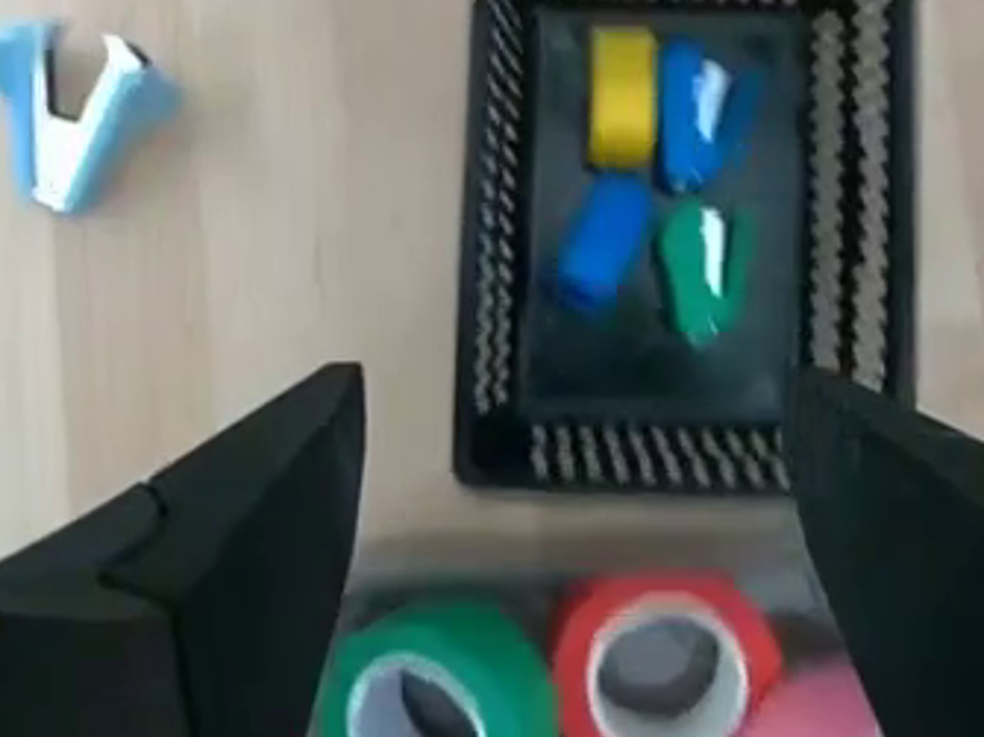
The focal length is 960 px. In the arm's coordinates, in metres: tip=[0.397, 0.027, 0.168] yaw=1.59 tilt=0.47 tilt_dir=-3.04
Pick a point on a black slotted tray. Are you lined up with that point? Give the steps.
Black slotted tray: at (600, 409)
Where the gripper would land: (555, 369)
Gap right in the image ≈ 0.013 m
Gap up in the image ≈ -0.011 m
Image right, in the arm's axes = (cos(yaw), sin(yaw)) = (cos(1.59), sin(1.59)) = (-0.019, 1.000)
Image up, in the arm's axes = (-sin(yaw), cos(yaw)) = (-1.000, -0.019)
Move = gap right × image right + gap up × image up = 0.013 × (-0.019, 1.000) + (-0.011) × (-1.000, -0.019) = (0.011, 0.013) m
Goal = tip + move = (0.397, 0.027) + (0.011, 0.013) = (0.408, 0.040) m
Distance to move = √(0.011² + 0.013²) = 0.017 m
Lined up (within 0.02 m)? 0.017 < 0.02, so yes
